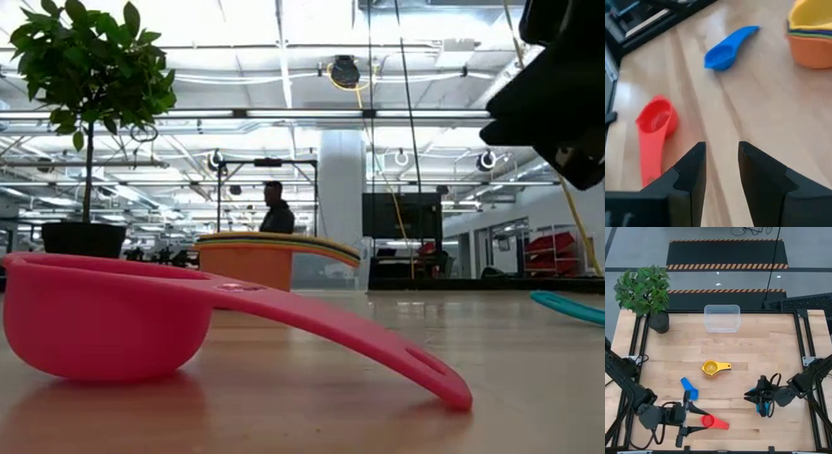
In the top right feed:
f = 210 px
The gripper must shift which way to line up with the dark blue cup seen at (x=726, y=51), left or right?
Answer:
Should be right.
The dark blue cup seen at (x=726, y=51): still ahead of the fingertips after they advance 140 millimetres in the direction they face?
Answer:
Yes.
